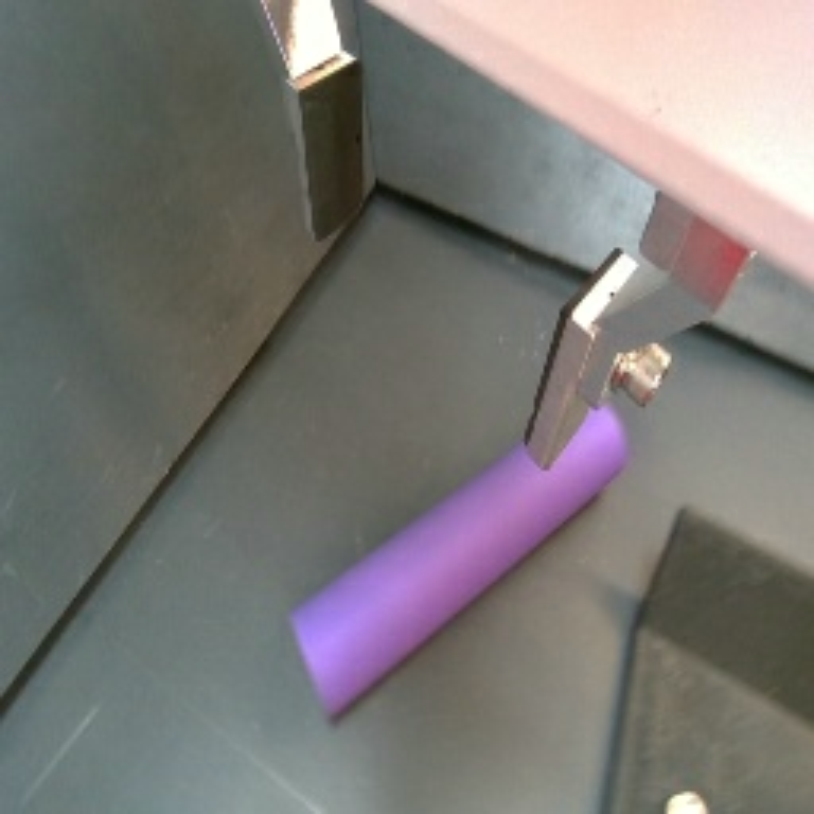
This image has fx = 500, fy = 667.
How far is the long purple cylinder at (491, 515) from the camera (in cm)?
18.7
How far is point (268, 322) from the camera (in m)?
0.270
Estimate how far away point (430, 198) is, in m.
0.326
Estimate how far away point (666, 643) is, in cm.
19.8
